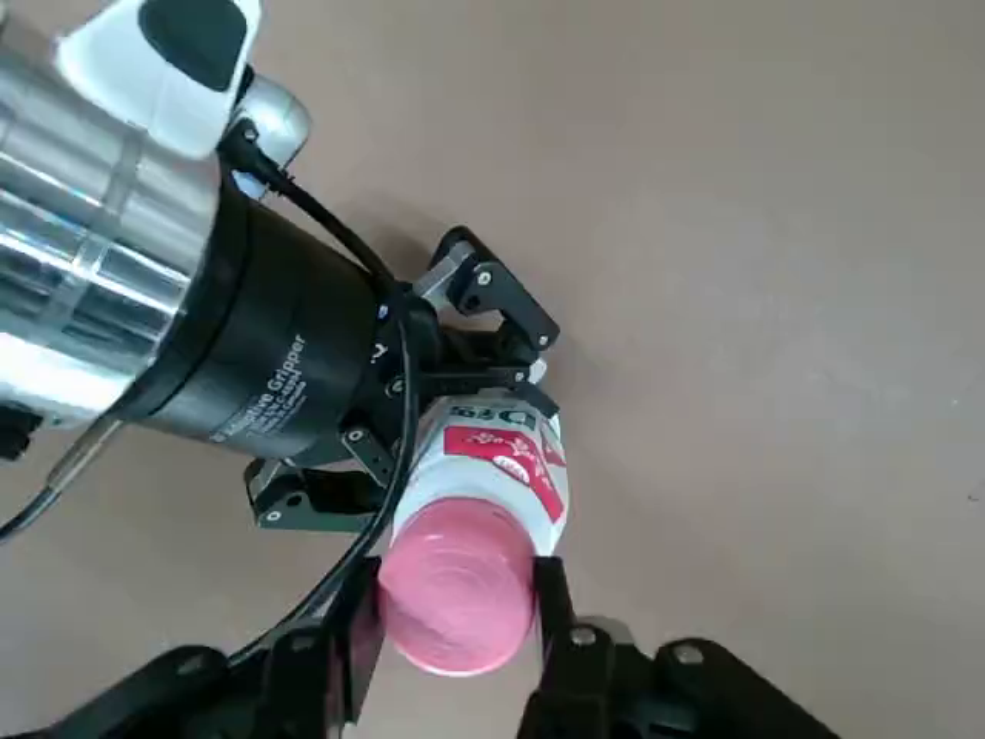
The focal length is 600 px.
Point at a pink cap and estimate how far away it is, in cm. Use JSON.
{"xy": [456, 576], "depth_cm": 13.8}
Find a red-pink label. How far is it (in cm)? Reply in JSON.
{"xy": [511, 450], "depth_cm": 19.5}
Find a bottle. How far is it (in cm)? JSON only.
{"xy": [484, 507], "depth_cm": 15.0}
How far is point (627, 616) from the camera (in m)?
0.35
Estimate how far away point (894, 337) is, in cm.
32.7
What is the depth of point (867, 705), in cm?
36.0
